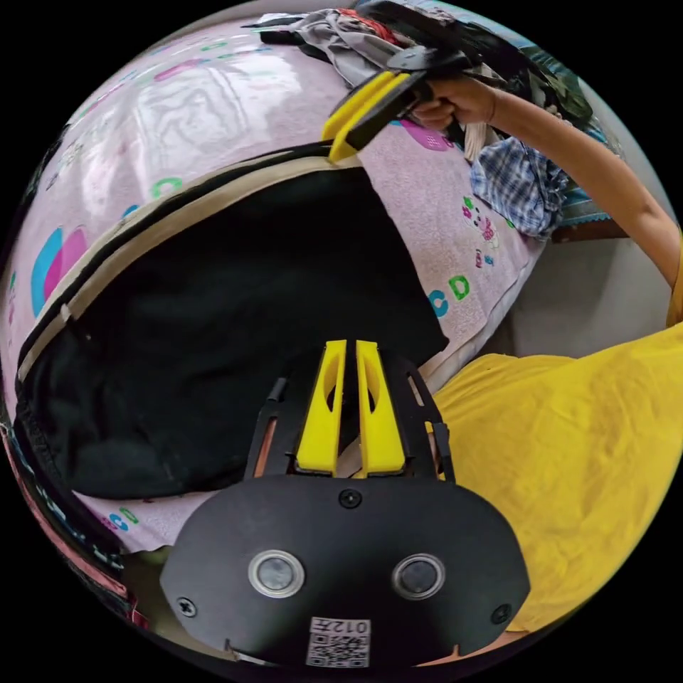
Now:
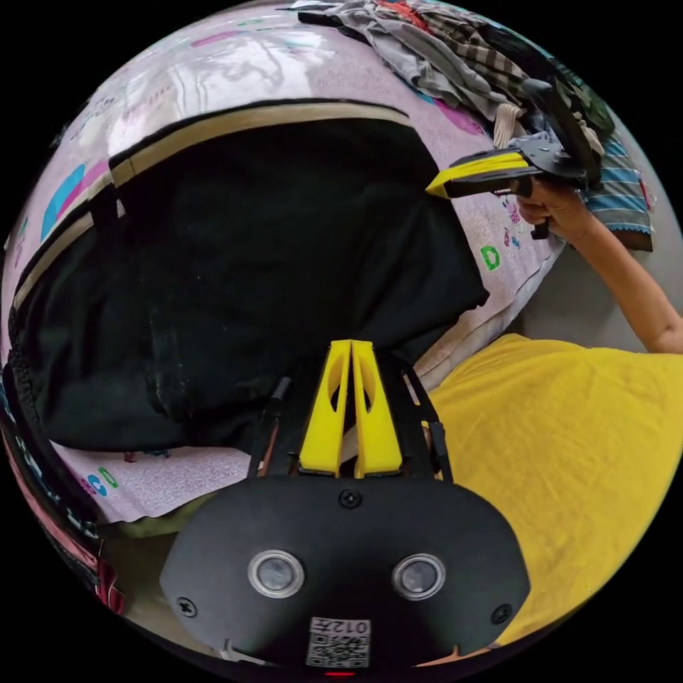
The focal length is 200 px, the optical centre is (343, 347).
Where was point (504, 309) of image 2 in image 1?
[477, 334]
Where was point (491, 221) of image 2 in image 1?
[460, 247]
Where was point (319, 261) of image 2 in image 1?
[285, 339]
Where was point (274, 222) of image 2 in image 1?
[241, 308]
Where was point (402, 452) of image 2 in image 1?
on the gripper
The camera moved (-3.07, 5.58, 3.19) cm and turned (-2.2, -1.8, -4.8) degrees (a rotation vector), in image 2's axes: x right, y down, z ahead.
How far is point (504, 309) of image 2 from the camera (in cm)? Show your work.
In image 1: (477, 334)
Lens distortion: too large to triangulate
Depth ≈ 31.6 cm
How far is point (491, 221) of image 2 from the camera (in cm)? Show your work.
In image 1: (460, 247)
Lens distortion: too large to triangulate
Depth ≈ 27.7 cm
